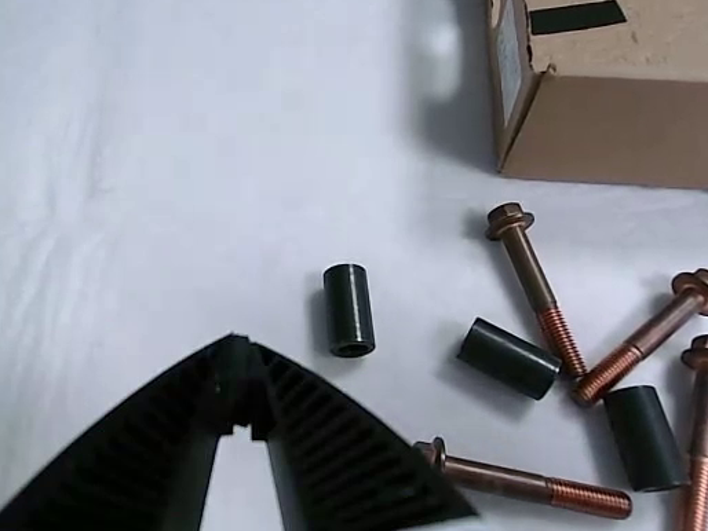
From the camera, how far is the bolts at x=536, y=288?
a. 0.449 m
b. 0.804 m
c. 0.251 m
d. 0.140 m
c
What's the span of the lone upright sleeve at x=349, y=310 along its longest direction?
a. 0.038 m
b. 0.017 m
a
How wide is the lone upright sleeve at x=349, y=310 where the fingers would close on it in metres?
0.018 m.
